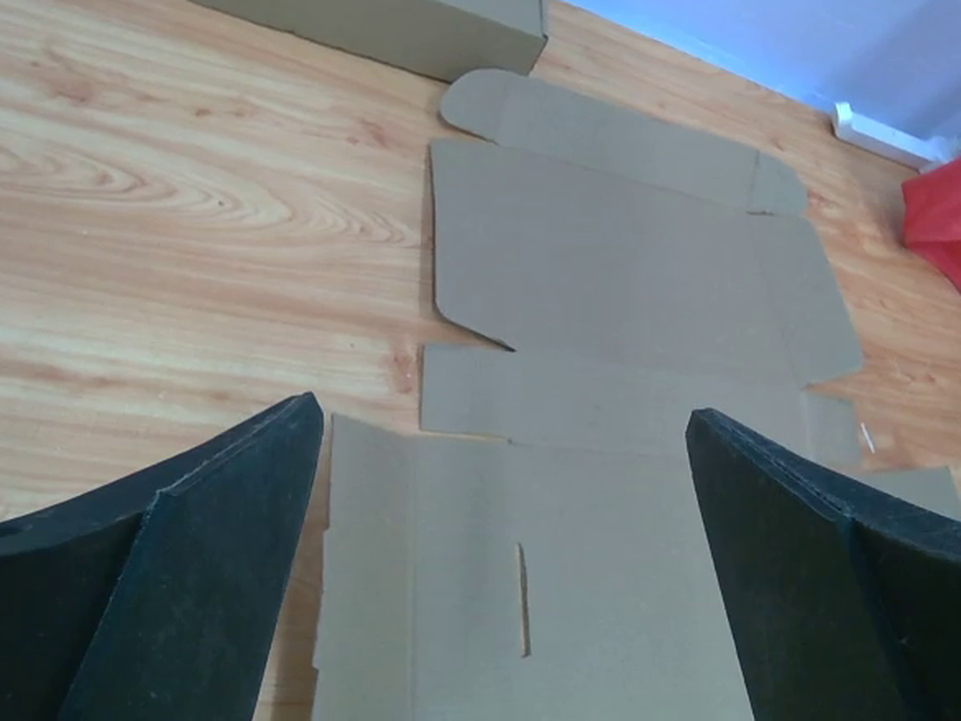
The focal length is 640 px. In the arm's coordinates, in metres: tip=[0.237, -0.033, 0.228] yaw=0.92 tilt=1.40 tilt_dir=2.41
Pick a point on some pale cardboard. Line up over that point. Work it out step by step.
Pale cardboard: pixel (562, 257)
Spot straight below the gripper: (332, 559)
Offset right in the image ≈ 0.136 m
Offset up in the image ≈ 0.228 m
Image right, in the arm's axes = (cos(yaw), sin(yaw)) = (cos(0.92), sin(0.92)) = (0.606, 0.796)
Image up, in the arm's axes = (-sin(yaw), cos(yaw)) = (-0.796, 0.606)
Move = offset right * image right + offset up * image up = 0.136 * (0.606, 0.796) + 0.228 * (-0.796, 0.606) = (-0.099, 0.246) m
New position = tip + move = (0.237, -0.033) + (-0.099, 0.246) = (0.138, 0.213) m
Distance to move = sqrt((-0.099)^2 + 0.246^2) = 0.265 m
Lined up already (within 0.02 m)? 0.265 >= 0.02, so no
